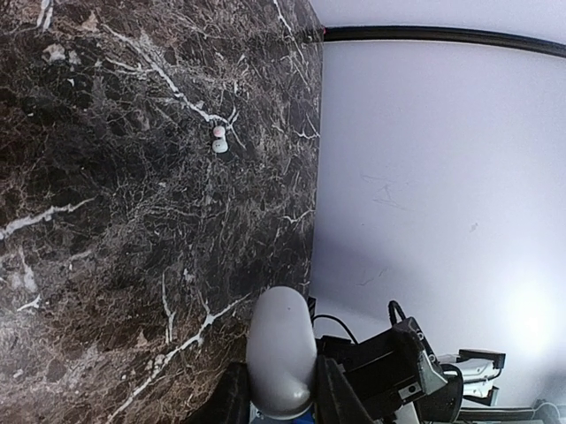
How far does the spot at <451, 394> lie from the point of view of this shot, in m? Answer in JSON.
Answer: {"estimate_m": 0.231}
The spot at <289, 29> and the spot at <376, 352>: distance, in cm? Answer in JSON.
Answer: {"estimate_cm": 50.6}
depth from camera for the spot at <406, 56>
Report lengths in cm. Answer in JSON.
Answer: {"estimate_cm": 67.5}
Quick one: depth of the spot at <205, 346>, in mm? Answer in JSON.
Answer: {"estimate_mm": 312}
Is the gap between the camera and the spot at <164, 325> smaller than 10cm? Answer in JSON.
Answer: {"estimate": false}
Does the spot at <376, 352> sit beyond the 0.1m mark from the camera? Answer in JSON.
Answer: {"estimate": true}
